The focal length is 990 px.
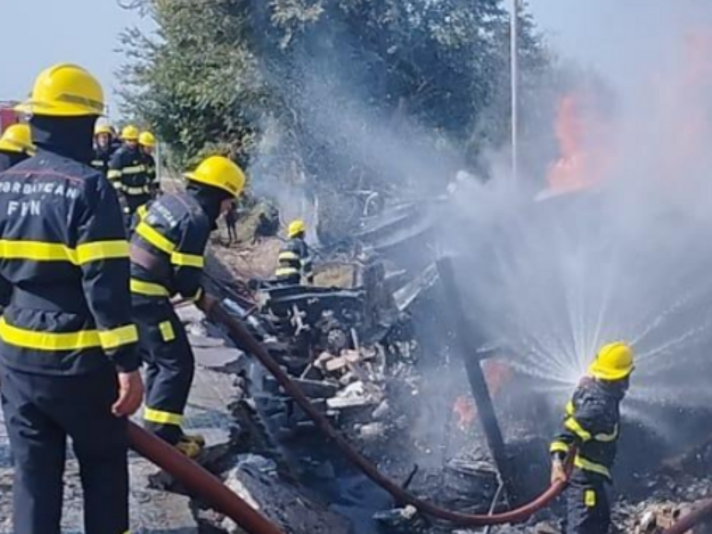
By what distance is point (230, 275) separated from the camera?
1475cm

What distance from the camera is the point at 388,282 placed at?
11162 mm

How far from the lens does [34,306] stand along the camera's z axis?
3.40 meters

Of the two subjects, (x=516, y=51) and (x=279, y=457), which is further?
(x=516, y=51)

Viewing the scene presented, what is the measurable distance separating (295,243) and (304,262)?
0.27m

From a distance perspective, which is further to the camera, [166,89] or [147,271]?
[166,89]

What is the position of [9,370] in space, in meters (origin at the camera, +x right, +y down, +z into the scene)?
(-1.22, 0.36, 3.46)

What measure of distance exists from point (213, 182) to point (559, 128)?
12606mm

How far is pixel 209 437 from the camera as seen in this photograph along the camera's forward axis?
6.43 m

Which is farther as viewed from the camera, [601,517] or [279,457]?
[279,457]

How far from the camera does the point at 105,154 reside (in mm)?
12545

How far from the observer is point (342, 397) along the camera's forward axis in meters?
9.04

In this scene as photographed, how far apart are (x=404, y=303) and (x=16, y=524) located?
711 cm

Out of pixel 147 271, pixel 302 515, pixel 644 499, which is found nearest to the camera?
pixel 147 271

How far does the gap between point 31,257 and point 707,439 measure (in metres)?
6.07

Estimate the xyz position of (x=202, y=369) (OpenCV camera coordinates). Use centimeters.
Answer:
(-134, 90, 866)

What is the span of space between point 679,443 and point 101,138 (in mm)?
8266

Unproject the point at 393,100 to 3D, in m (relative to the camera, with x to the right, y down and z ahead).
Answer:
(0.78, -3.50, 20.70)

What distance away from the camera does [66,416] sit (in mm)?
3424

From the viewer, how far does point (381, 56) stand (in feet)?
66.6

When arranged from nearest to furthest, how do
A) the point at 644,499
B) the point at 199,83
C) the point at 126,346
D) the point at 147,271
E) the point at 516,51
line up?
the point at 126,346 → the point at 147,271 → the point at 644,499 → the point at 516,51 → the point at 199,83

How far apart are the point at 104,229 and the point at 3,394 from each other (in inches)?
29.9

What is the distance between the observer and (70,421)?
3430mm
